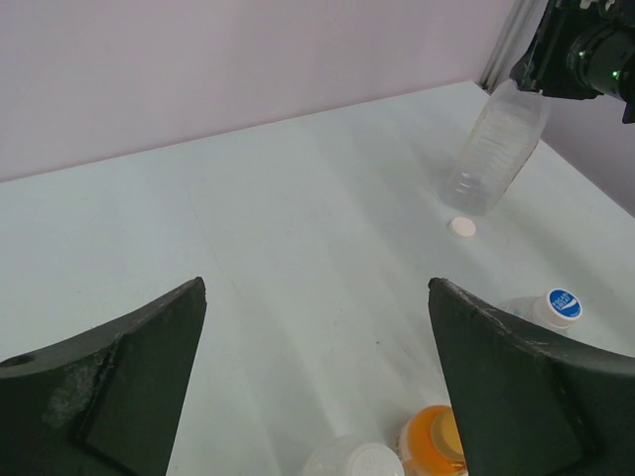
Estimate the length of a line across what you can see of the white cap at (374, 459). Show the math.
Actual span ≈ 2.8 cm
Edges: (348, 459), (399, 459)
Span in the image = 399 − 348 = 51 px
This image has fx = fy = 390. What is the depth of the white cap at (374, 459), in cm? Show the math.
Distance = focal length × actual span ÷ span in the image = 390 × 2.8 ÷ 51 = 21.4 cm
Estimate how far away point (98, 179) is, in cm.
60.8
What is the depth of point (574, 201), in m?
0.669
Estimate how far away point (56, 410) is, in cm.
6.6
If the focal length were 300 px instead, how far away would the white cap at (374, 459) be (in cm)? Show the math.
Distance = focal length × actual span ÷ span in the image = 300 × 2.8 ÷ 51 = 16.5 cm
